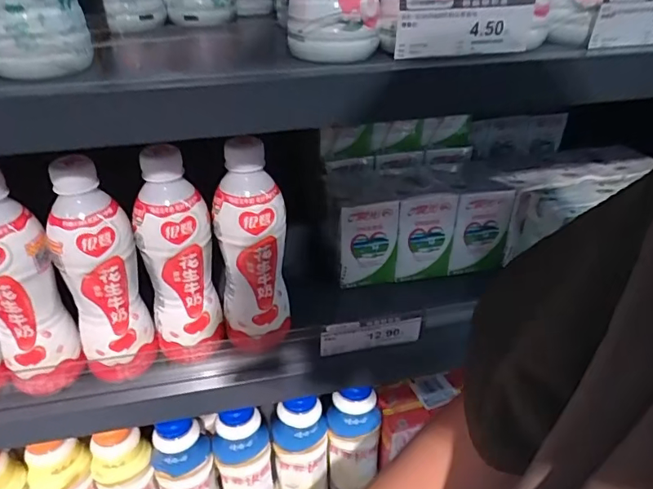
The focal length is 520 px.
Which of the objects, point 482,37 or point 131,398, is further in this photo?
point 131,398

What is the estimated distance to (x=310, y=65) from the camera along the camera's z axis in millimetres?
354

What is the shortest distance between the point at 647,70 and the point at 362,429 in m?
0.454

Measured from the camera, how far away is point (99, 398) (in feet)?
1.529

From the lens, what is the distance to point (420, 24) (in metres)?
0.355

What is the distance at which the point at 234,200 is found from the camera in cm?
41.9

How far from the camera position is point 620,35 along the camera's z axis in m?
0.394

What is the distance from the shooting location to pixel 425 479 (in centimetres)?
40.2

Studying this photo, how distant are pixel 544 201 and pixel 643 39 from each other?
193 mm

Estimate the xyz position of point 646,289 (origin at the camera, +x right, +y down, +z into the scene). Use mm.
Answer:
(132, 19, 220)

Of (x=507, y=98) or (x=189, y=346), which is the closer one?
(x=507, y=98)

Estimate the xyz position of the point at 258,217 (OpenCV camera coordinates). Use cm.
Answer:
(-5.6, -2.2, 42.2)

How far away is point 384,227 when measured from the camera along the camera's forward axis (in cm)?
56.3

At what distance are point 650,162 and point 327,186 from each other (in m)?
0.384

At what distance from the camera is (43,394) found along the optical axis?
0.449m

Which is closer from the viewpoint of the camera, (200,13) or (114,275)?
(114,275)

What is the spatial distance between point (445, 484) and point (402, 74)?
303 millimetres

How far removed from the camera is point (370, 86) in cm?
36.2

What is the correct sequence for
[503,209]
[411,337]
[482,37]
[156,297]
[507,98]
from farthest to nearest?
1. [503,209]
2. [411,337]
3. [156,297]
4. [507,98]
5. [482,37]

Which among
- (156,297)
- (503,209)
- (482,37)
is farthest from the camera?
(503,209)

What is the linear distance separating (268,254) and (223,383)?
0.133 metres

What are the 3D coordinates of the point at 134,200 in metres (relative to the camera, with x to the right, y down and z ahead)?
(-0.158, -0.036, 0.416)

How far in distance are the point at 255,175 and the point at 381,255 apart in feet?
0.690
